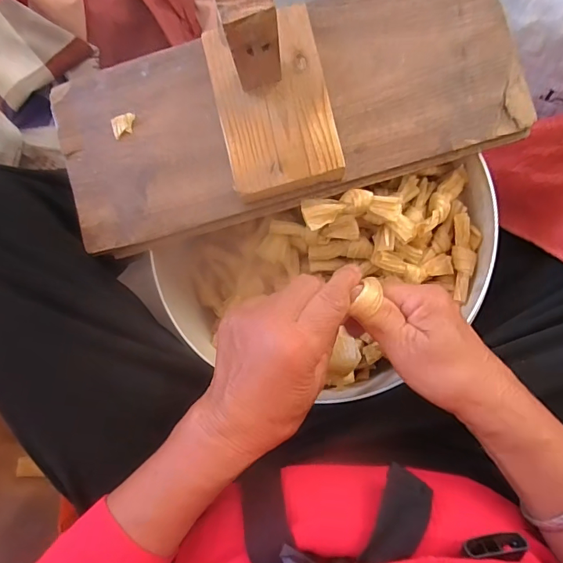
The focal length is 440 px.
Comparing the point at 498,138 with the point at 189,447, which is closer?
the point at 189,447

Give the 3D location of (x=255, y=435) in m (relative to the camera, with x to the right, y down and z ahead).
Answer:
(-0.016, 0.096, 0.271)

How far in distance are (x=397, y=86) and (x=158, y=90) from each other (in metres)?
0.204

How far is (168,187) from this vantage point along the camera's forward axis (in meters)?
0.388

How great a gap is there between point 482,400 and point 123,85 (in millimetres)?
381

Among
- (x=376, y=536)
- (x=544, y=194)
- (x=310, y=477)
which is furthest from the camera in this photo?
(x=544, y=194)

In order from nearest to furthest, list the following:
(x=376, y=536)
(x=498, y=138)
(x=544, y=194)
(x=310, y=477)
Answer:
(x=376, y=536)
(x=310, y=477)
(x=498, y=138)
(x=544, y=194)

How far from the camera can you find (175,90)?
1.297 ft

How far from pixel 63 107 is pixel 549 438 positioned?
0.454 meters

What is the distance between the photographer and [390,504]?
26.2cm

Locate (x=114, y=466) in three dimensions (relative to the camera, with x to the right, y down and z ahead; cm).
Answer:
(-13.0, 14.4, 33.4)

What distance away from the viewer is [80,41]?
62.4 centimetres

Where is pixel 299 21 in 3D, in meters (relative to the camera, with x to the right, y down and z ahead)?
(0.015, -0.209, 0.375)

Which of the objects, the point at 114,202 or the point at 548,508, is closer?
the point at 548,508

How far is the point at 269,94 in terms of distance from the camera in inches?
14.54

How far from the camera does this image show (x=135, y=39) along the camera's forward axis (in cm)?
68.1

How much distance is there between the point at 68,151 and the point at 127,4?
0.388 m

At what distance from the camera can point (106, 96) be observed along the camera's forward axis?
40.2cm

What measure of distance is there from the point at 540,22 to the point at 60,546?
0.647 m

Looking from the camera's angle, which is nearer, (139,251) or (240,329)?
(240,329)

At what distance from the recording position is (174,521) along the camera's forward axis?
0.857 feet

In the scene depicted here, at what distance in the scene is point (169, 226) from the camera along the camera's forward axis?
386mm

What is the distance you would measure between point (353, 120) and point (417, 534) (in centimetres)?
31.2
